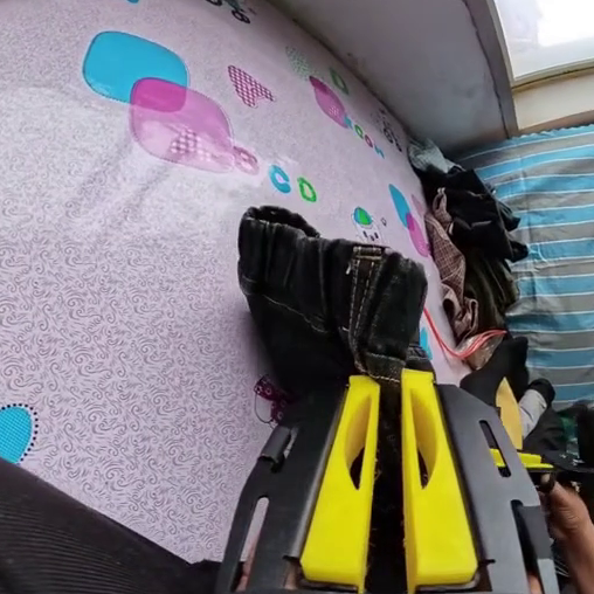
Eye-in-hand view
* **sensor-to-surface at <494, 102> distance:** 123.3 centimetres.
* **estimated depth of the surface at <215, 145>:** 45.0 centimetres.
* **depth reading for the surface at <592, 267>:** 107.7 centimetres.
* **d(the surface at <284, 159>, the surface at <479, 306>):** 84.9 centimetres.
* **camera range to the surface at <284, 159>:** 56.9 centimetres.
